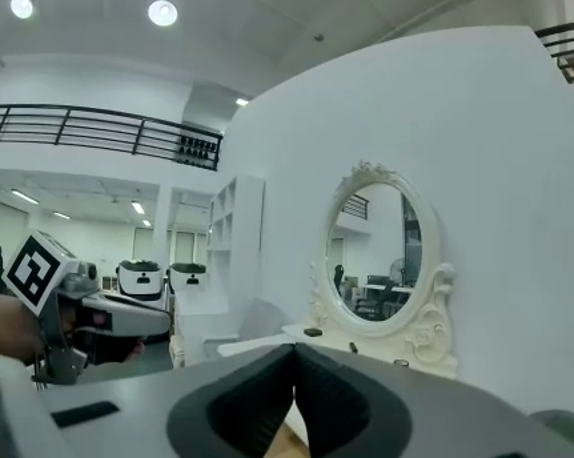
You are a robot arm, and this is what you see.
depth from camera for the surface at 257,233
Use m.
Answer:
roughly 1.671 m
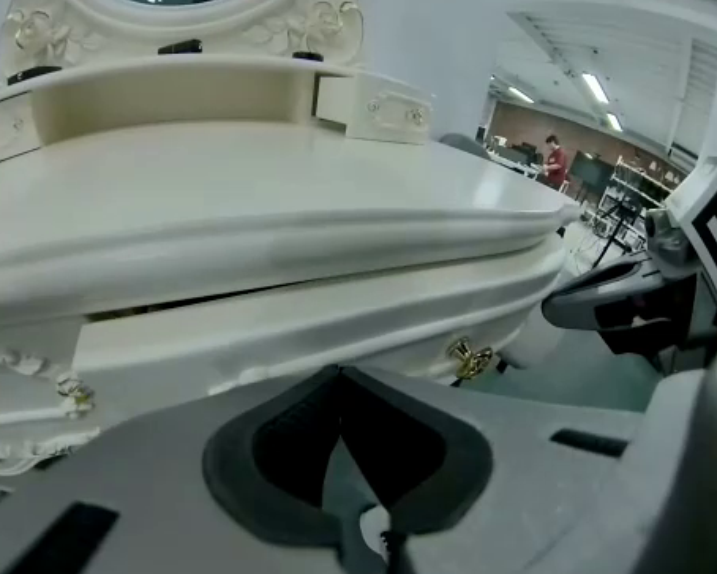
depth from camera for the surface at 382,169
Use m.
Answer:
roughly 0.145 m
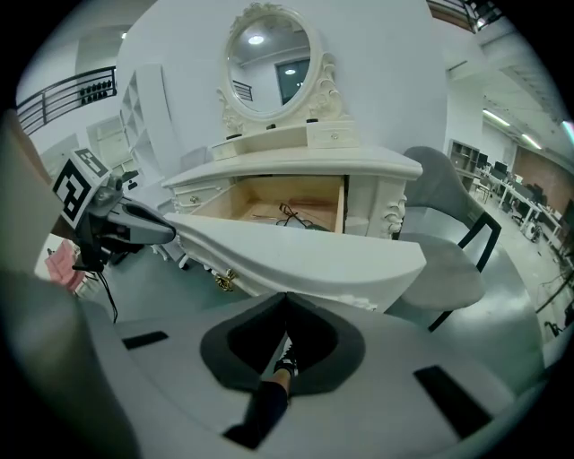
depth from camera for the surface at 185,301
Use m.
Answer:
roughly 0.789 m
